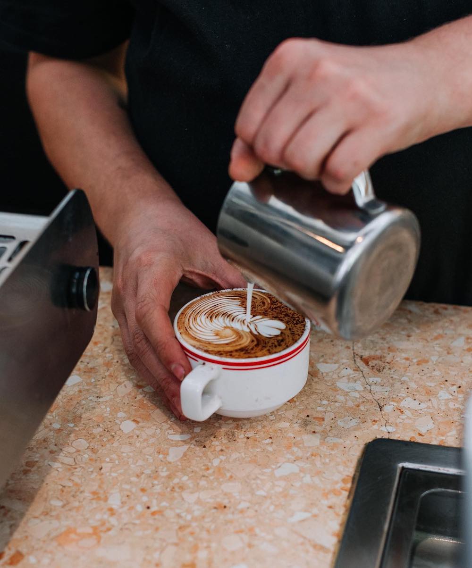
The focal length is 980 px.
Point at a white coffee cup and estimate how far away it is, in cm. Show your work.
Pixel: (242, 380)
Opposite edges: (181, 389), (307, 370)
Size in the image = sqrt((307 - 181)^2 + (389 - 370)^2) = 127 px
True size ≈ 9.1 cm
Distance from the camera = focal length * true size / size in the image = 980 * 9.1 / 127 = 70.2 cm
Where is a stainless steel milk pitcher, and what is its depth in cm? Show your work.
Pixel: (321, 248)
Opposite edges: (222, 207), (408, 286)
Size in the image = sqrt((408 - 222)^2 + (286 - 207)^2) = 202 px
True size ≈ 12.7 cm
Distance from the camera = focal length * true size / size in the image = 980 * 12.7 / 202 = 61.6 cm
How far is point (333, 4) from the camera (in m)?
0.792
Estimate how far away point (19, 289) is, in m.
0.638
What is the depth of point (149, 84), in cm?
88.5
